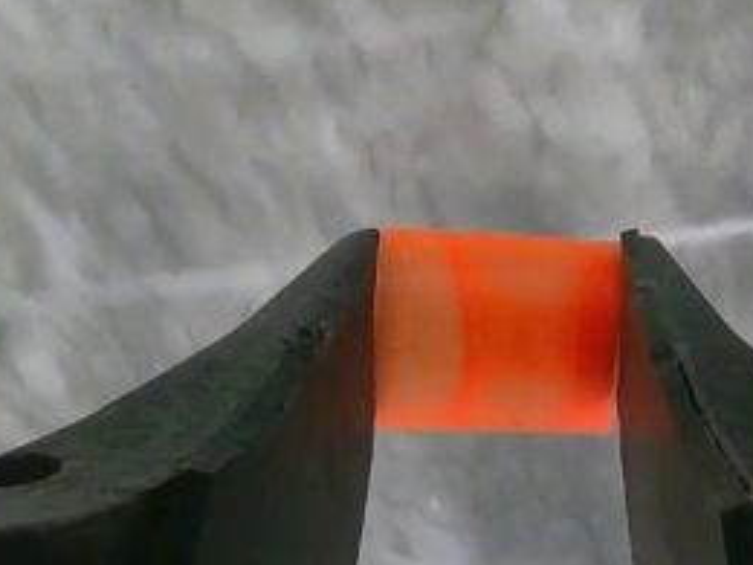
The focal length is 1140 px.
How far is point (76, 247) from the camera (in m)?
0.187
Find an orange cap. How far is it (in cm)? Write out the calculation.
Position in the image: (493, 331)
Opposite edges: (494, 433), (500, 236)
Span in pixels = √((500 − 494)² + (433 − 236)²) = 197 px
True span ≈ 2.5 cm
Depth = focal length × true span / span in pixels = 1140 × 2.5 / 197 = 14.5 cm
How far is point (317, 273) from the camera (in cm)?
12.5
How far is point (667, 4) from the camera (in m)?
0.196
